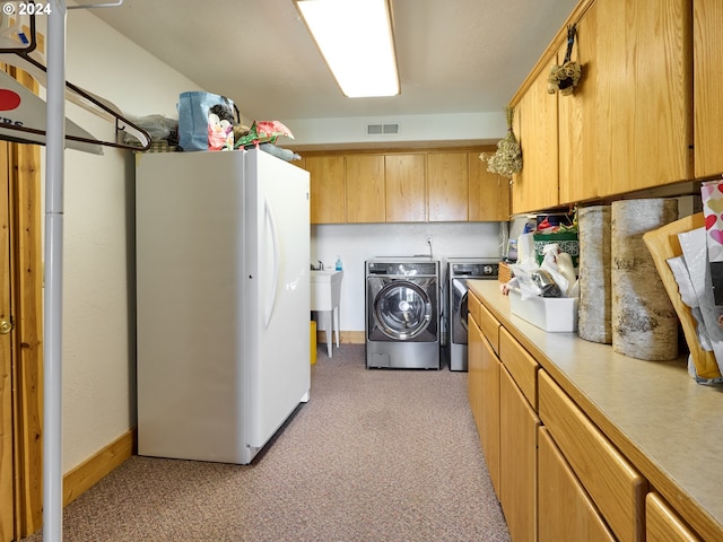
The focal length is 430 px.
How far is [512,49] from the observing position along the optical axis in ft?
9.02

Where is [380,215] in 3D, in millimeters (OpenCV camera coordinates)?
(197, -590, 4500)

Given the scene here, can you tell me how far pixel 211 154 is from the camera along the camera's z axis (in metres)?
2.23

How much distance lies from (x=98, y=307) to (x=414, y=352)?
8.77 ft

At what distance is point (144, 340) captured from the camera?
2.35 meters

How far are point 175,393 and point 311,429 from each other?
34.1 inches

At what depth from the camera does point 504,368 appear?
174cm

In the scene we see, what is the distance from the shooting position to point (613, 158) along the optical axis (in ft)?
4.33

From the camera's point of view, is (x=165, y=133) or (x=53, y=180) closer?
(x=53, y=180)

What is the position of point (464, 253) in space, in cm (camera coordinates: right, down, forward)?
(118, -20, 485)

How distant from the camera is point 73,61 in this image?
6.67 feet

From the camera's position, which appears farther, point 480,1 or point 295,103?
point 295,103

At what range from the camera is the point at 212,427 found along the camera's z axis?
2281 millimetres

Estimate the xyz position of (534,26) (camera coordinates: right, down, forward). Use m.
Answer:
(1.00, -1.41, 2.45)

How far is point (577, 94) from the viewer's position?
160 cm

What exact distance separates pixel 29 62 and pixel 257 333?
1.58m

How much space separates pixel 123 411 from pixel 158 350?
0.41m

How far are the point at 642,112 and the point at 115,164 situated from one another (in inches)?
94.2

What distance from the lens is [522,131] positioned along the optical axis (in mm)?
2400

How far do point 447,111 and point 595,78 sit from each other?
106 inches

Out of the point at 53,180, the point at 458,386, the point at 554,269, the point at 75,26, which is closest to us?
the point at 53,180

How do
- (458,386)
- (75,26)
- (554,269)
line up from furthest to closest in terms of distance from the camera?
(458,386), (75,26), (554,269)

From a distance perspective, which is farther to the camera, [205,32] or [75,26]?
[205,32]
